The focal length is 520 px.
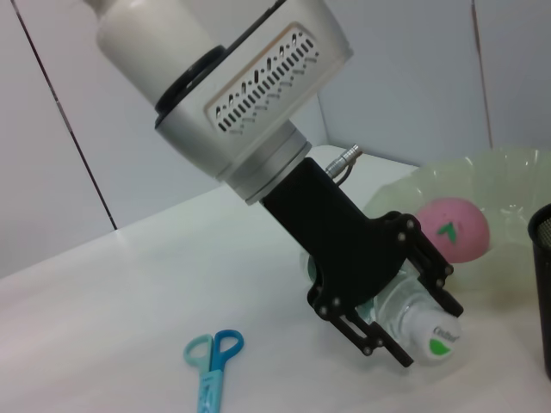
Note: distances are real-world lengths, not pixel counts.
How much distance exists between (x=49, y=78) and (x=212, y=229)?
1.037 ft

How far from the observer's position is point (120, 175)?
32.40 inches

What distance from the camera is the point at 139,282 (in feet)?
2.09

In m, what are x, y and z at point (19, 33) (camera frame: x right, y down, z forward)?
(-0.356, -0.237, 0.715)

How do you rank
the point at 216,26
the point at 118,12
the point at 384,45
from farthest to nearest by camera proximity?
the point at 216,26 → the point at 384,45 → the point at 118,12

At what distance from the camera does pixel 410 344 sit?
0.38m

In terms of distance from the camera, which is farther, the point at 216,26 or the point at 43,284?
the point at 216,26

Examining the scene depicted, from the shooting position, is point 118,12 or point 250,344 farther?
point 250,344

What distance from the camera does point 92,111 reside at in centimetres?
78.1

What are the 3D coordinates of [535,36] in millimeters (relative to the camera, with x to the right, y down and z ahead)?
(232, -156, 481)

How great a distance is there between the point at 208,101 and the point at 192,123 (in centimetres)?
1.5

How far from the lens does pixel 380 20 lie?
0.67 m

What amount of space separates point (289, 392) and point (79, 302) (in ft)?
1.13

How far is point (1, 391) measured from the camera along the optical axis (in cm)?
49.9

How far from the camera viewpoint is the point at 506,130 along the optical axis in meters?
0.56

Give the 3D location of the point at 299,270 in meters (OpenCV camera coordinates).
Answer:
(0.019, 0.067, 0.556)

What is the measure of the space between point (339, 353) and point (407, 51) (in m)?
0.40

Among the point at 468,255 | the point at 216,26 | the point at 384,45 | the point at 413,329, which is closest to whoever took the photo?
the point at 413,329

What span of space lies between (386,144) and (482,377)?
1.560 ft

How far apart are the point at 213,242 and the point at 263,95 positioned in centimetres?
42.2

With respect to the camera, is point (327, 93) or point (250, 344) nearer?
point (250, 344)

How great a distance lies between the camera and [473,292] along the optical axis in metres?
0.44

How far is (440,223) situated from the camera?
0.46 meters
